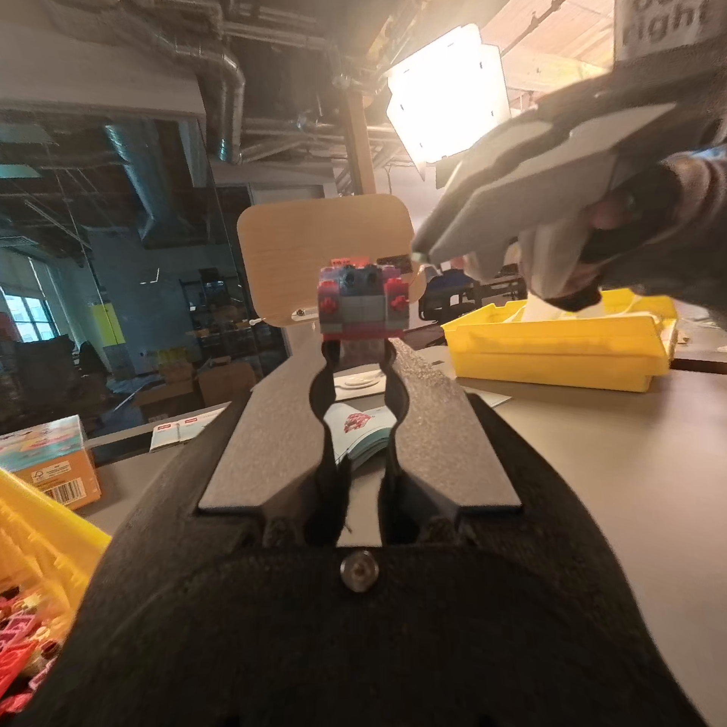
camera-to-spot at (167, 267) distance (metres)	4.90
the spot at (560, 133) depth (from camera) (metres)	0.14
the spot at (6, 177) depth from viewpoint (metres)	3.21
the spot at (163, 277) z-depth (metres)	4.89
